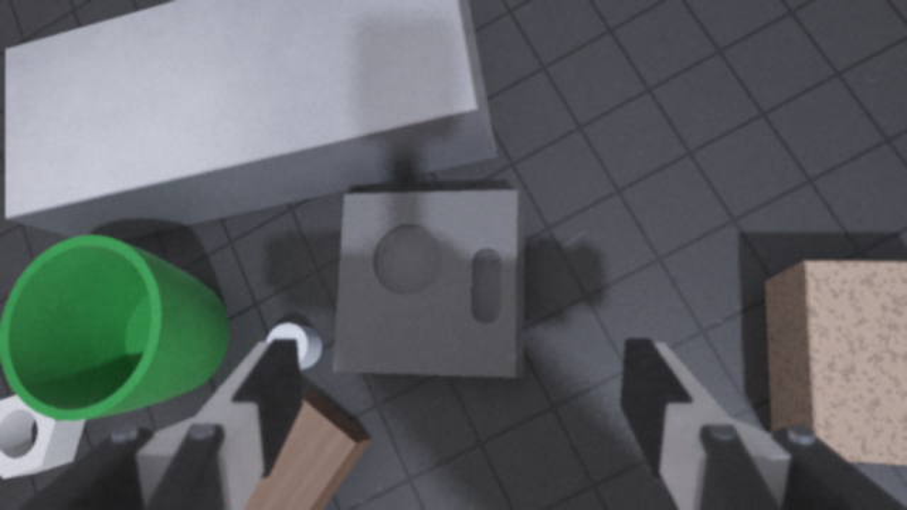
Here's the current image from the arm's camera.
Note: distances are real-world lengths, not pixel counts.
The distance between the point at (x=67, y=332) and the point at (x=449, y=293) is 7.4 inches.
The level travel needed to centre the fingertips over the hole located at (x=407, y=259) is 2.6 inches.
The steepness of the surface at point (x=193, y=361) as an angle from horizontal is 82 deg.
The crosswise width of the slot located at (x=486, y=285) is 0.5 inches.
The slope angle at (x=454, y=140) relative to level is 90 deg.
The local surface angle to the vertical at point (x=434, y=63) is 90 deg.
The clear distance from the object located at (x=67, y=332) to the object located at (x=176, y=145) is 0.8 inches.
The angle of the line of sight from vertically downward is 16 deg.
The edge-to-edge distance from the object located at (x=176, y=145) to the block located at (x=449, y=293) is 0.6 inches.
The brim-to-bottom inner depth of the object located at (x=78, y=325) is 2.5 inches.
